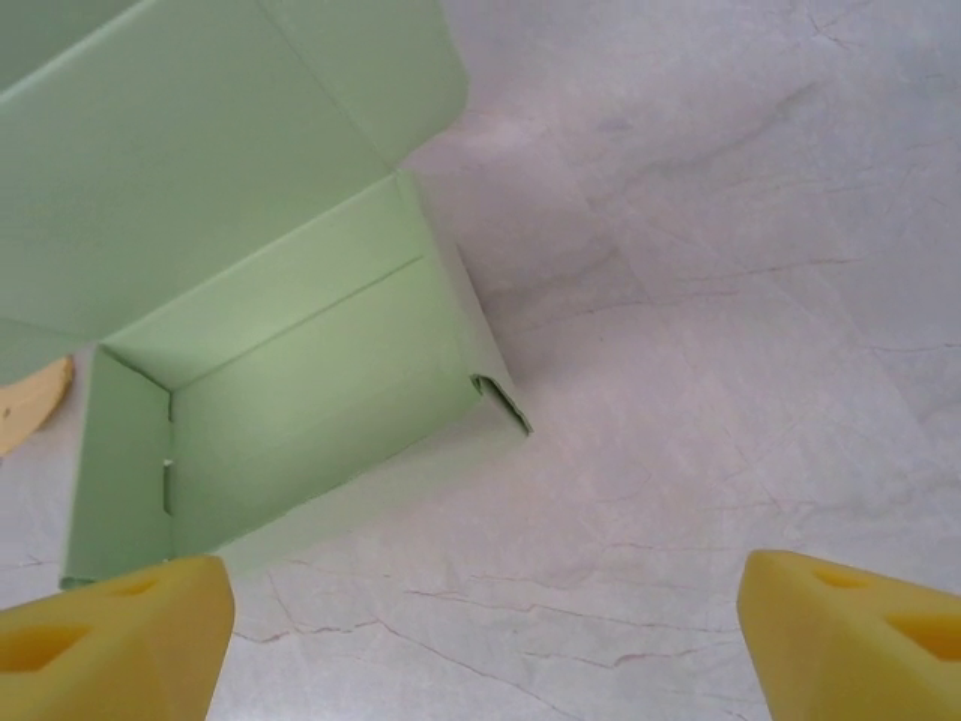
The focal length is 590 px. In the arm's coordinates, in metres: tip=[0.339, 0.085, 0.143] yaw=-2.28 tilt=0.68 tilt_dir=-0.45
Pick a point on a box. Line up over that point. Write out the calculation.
Box: pixel (212, 221)
Where the gripper would land: (553, 522)
Gap right in the image: about -0.103 m
Gap up in the image: about 0.100 m
Image right, in the arm's axes = (cos(yaw), sin(yaw)) = (cos(-2.28), sin(-2.28)) = (-0.651, -0.759)
Image up, in the arm's axes = (-sin(yaw), cos(yaw)) = (0.759, -0.651)
Move = gap right * image right + gap up * image up = -0.103 * (-0.651, -0.759) + 0.100 * (0.759, -0.651) = (0.143, 0.013) m
Goal = tip + move = (0.339, 0.085) + (0.143, 0.013) = (0.482, 0.098) m
Distance to move = sqrt(0.143^2 + 0.013^2) = 0.144 m
Already lined up (within 0.02 m)? 0.144 >= 0.02, so no
